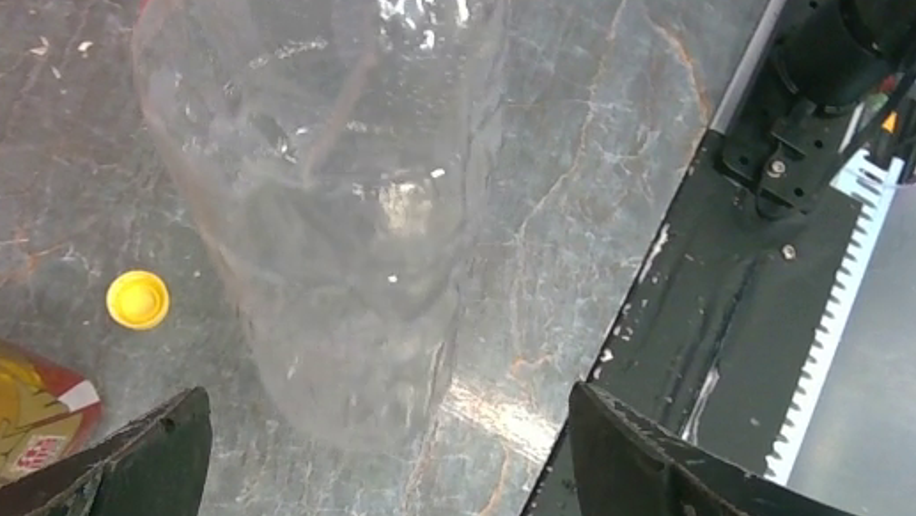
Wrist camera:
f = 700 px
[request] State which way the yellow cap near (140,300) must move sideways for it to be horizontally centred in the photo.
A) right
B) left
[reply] A
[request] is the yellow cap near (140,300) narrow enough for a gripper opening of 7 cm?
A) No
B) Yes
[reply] B
